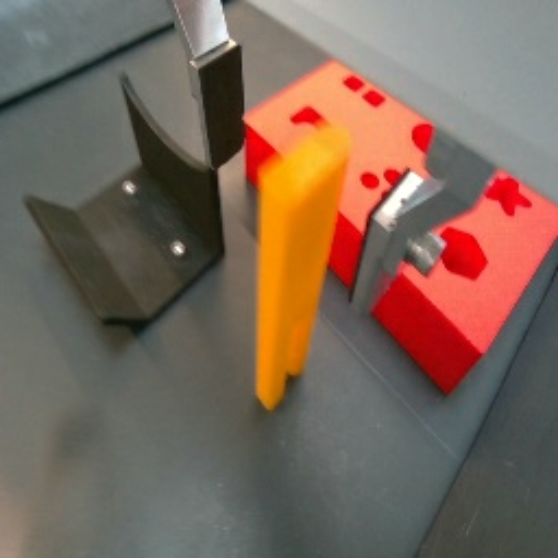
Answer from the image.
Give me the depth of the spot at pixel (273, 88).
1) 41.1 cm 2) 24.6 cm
1
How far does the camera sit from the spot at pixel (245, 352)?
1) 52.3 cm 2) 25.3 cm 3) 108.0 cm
2
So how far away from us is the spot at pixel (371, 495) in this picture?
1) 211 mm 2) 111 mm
1
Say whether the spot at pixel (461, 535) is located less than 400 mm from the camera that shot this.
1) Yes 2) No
1
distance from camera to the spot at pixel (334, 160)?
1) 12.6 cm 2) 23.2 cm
1
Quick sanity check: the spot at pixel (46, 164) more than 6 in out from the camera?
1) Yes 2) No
1
